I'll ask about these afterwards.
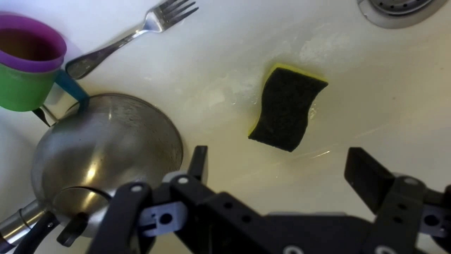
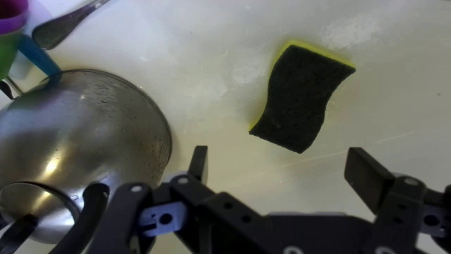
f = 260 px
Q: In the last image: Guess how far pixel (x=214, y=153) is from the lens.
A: 35.5 cm.
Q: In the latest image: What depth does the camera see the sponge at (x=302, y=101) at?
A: 27.4 cm.
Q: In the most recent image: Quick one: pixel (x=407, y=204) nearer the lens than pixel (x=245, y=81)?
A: Yes.
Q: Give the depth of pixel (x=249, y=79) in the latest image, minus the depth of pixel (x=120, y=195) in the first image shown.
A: 18.5 cm.
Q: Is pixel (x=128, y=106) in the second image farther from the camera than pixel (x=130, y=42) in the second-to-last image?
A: No.
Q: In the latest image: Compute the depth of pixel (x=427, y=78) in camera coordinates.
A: 26.4 cm.
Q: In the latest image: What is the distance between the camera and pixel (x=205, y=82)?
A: 29.7 cm.
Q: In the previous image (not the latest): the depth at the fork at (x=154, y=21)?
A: 30.9 cm.
